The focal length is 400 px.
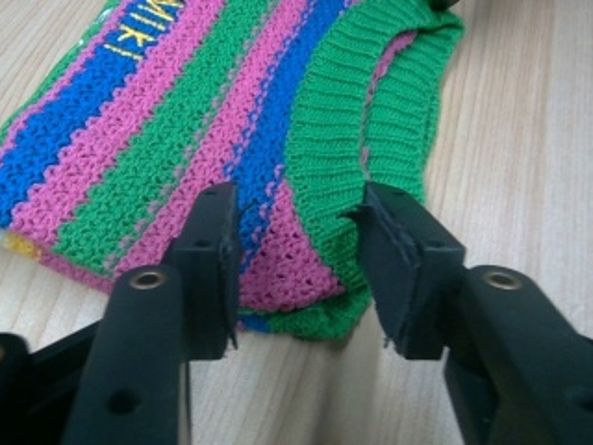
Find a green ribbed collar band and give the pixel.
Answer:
(332, 139)

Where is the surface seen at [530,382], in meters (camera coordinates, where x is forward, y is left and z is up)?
(0.052, -0.029, -0.020)

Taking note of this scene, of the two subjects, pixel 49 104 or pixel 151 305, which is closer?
pixel 151 305

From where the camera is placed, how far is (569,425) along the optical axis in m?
0.047

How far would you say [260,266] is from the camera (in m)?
0.097

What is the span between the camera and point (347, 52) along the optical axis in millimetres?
141

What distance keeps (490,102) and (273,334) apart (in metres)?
0.111

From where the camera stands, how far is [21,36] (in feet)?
0.597

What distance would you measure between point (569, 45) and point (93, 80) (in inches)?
6.78

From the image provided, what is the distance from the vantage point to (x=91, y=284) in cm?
11.6

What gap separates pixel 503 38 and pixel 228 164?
0.123 m

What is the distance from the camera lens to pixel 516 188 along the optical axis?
0.426 feet

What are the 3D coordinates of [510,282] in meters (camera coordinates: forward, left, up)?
(0.072, -0.037, -0.011)

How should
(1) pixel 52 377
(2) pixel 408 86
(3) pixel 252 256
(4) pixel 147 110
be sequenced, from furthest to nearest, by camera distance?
(2) pixel 408 86 → (4) pixel 147 110 → (3) pixel 252 256 → (1) pixel 52 377

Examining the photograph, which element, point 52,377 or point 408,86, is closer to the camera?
point 52,377

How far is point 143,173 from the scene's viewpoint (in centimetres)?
11.4

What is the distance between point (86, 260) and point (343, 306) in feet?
0.227

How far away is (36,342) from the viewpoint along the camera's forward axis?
0.109 meters
